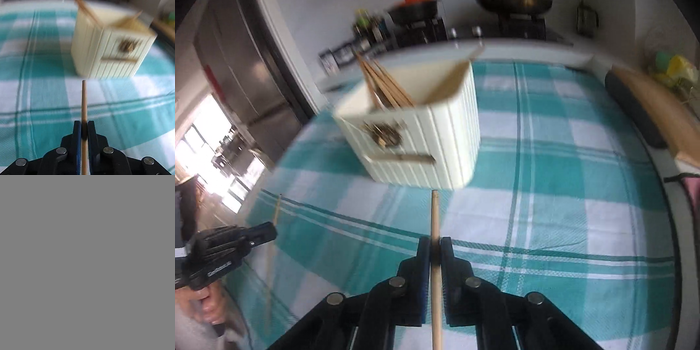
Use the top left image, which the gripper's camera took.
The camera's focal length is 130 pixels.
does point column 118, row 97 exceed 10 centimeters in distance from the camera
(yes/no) Yes.
